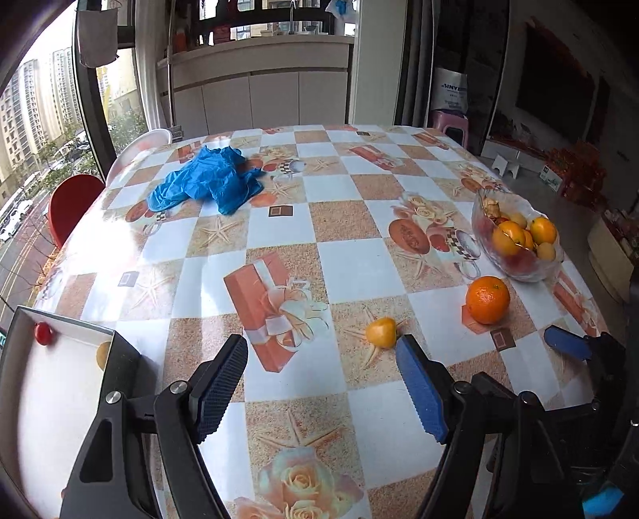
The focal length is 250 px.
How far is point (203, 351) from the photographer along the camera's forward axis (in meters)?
0.152

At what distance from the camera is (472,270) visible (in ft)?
0.683

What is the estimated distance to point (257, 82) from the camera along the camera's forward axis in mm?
1058

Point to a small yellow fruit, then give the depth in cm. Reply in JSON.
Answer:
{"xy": [382, 331], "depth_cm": 15.1}

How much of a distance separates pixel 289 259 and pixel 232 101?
4.699 ft

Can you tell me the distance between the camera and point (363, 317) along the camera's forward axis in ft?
0.573

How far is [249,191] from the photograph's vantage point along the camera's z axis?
27.6cm

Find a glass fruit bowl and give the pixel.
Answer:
[515, 272]

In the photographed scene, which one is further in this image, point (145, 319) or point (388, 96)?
point (388, 96)

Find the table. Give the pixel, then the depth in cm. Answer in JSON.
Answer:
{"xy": [352, 256], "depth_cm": 21.4}

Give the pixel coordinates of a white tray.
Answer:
(60, 323)

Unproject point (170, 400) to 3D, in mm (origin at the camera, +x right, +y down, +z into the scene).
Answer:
(-50, 42, 63)

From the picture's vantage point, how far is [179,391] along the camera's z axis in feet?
0.223

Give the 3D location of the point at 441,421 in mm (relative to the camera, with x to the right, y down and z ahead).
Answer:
(38, 47, 60)

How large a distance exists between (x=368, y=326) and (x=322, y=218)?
0.429 feet

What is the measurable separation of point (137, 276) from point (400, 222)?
0.904 ft

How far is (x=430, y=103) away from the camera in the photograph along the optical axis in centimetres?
116.3

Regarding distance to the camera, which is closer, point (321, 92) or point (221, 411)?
point (221, 411)

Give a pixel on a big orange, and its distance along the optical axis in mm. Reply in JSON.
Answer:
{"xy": [487, 300], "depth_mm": 156}

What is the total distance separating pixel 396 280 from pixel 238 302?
12.8 cm

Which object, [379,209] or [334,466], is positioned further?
[379,209]

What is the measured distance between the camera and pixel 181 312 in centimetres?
17.1
